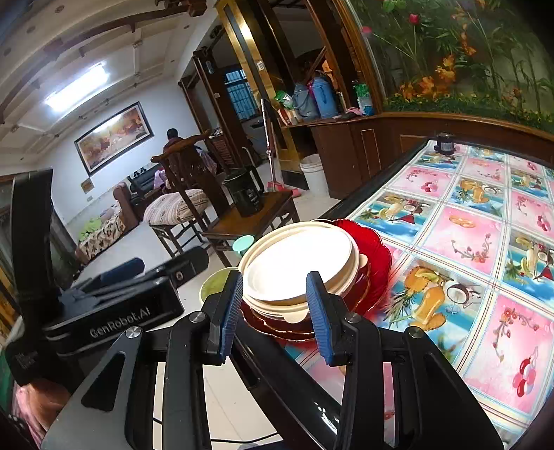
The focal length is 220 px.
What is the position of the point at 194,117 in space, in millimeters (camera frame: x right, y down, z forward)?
(-1906, -2505, 4347)

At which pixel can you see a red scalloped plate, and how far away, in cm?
(375, 249), 25.2 cm

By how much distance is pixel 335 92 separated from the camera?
1.465 m

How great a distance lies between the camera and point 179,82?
3.836 m

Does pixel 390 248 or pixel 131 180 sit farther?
pixel 131 180

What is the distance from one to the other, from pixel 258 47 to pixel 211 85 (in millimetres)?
1826

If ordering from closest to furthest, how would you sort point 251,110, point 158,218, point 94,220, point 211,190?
point 211,190 < point 158,218 < point 94,220 < point 251,110

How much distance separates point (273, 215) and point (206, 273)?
35.55 inches

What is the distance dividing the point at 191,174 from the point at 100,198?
4.048 meters

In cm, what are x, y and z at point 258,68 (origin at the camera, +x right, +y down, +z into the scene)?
(-18.0, -157.2, 176.9)

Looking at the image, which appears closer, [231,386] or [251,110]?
[231,386]

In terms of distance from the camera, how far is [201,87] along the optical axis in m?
3.803

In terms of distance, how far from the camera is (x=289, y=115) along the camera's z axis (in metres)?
1.856

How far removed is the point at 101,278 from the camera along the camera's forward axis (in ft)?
0.462

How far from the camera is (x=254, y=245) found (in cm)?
29.6

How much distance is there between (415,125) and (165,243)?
223.4cm

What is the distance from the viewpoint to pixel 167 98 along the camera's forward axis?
3948mm

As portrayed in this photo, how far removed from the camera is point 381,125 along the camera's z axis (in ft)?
4.232
